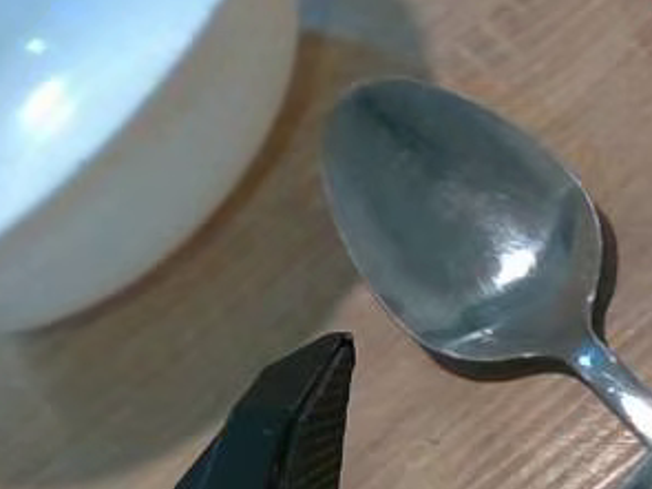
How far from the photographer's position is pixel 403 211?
0.16 m

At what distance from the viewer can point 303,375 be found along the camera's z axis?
94 millimetres

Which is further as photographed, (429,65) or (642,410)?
(429,65)

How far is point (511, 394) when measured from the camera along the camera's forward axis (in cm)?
14.4

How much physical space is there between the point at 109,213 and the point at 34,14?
10.9cm

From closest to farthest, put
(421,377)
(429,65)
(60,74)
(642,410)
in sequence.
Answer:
(642,410) < (421,377) < (429,65) < (60,74)

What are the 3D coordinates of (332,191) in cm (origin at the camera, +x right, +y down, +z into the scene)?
(0.2, -1.0, 17.2)

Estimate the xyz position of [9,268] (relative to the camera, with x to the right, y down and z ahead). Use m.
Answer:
(-0.051, 0.004, 0.158)

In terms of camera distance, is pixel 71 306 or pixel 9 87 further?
pixel 9 87

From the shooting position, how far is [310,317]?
0.18m

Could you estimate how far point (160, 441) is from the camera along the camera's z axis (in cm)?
18.1

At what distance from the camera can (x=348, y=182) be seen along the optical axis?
16.8 cm

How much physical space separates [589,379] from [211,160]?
83 millimetres

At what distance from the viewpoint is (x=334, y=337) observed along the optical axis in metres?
0.10

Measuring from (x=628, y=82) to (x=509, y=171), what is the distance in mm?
35

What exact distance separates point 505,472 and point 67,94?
165mm

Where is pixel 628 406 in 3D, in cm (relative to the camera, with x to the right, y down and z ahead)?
(4.5, 2.4, 12.7)

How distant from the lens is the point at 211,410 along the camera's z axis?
0.18 metres

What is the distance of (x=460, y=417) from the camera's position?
14.7 cm

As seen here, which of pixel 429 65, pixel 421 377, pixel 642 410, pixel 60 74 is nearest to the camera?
pixel 642 410

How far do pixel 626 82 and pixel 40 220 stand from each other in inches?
4.17

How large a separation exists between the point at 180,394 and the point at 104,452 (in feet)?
0.06

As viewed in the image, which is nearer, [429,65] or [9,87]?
[429,65]
